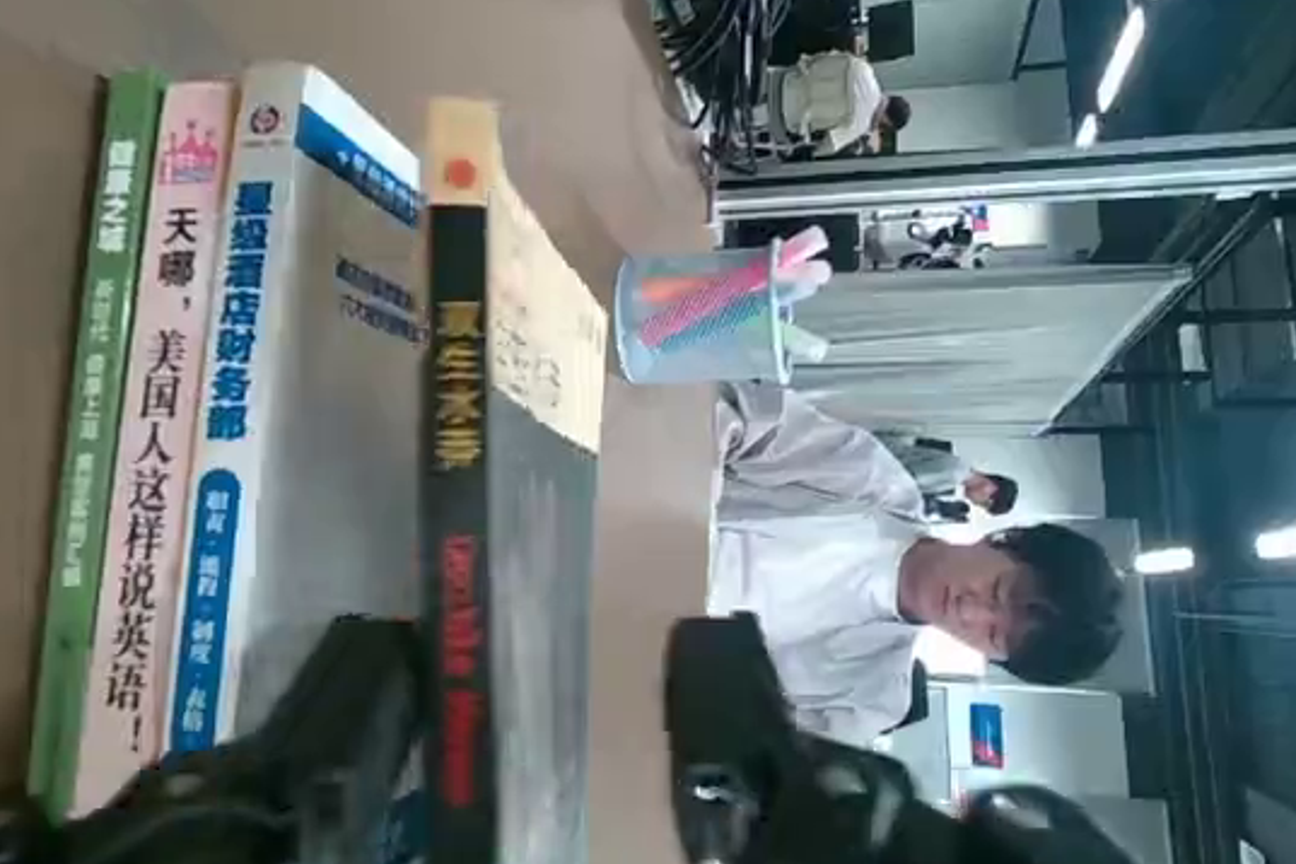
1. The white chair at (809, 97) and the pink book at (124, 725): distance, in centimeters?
521.6 cm
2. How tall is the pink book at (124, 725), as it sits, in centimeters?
2.8 cm
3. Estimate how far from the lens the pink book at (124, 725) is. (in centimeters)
16.4 cm
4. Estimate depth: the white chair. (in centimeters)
503.6 cm
